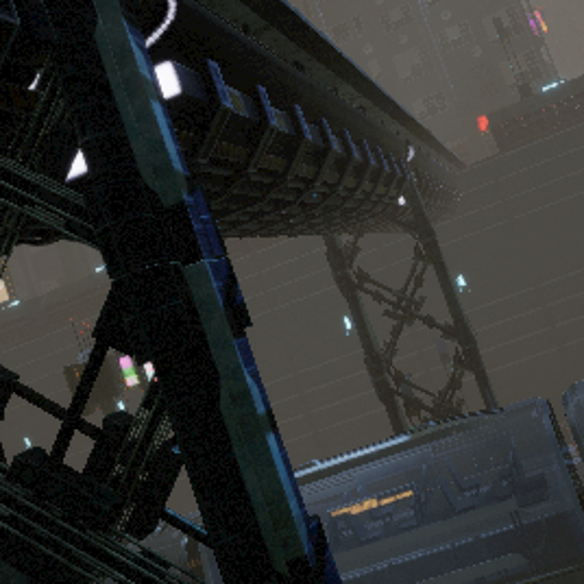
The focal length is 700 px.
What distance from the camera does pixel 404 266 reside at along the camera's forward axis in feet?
104

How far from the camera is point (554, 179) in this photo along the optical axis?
29051 mm

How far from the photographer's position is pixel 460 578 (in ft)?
46.8

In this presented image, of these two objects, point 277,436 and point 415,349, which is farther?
point 415,349

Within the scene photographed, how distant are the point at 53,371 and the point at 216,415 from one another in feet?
115

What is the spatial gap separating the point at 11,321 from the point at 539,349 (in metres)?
26.7

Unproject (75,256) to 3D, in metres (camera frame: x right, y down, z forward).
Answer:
(-11.60, -2.28, 41.45)

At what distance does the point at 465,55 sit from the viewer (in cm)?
3911

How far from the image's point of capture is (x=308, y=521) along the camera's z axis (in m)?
6.15

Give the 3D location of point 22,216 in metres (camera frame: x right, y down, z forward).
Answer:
(-2.61, -0.81, 7.51)

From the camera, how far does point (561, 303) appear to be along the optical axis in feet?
96.5

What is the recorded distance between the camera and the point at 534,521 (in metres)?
16.0

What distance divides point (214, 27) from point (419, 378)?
2619 cm

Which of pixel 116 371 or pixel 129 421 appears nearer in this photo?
pixel 129 421

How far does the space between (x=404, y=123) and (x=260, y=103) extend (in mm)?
9803

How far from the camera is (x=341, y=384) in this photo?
33.2m

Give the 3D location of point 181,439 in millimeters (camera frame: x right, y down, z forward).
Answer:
(-714, 989, 5258)

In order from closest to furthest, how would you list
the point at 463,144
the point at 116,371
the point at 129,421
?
the point at 129,421 < the point at 116,371 < the point at 463,144

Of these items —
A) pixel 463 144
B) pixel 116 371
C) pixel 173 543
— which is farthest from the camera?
pixel 463 144

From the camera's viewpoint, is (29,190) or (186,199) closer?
(29,190)

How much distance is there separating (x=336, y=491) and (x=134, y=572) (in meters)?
29.6

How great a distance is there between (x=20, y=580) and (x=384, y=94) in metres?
10.8

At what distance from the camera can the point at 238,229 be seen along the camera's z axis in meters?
13.0
